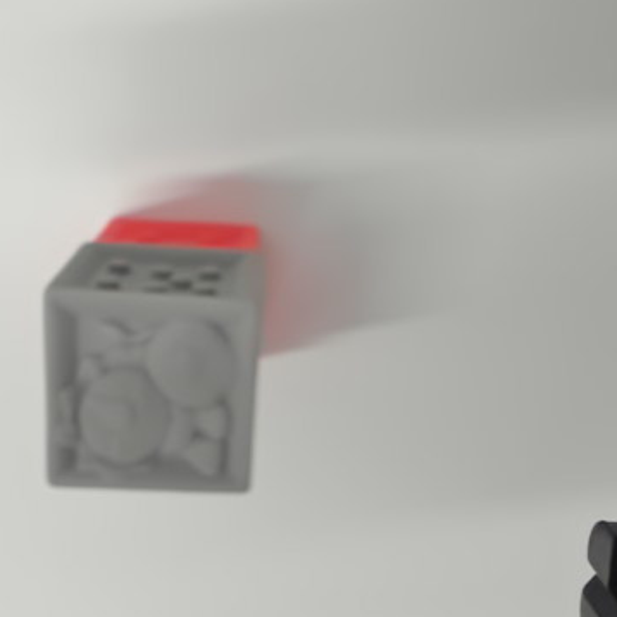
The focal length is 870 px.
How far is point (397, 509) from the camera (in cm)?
35.3
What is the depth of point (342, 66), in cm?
30.1
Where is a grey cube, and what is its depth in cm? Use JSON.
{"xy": [150, 324], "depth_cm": 21.7}
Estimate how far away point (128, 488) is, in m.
0.227
